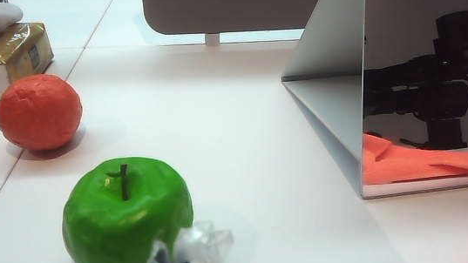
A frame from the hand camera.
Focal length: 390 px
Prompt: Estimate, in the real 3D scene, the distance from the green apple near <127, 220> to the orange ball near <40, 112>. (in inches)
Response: 7 inches

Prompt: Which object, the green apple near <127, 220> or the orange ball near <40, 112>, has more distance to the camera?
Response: The orange ball

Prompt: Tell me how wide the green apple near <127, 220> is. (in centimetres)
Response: 8 centimetres

